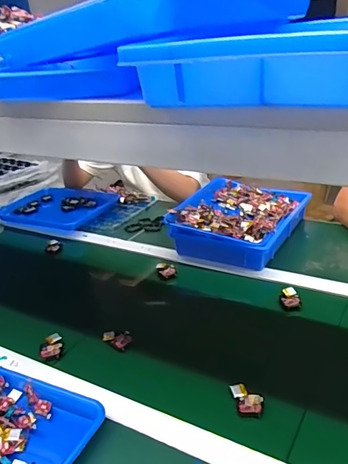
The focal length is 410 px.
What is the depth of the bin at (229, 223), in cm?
102.7
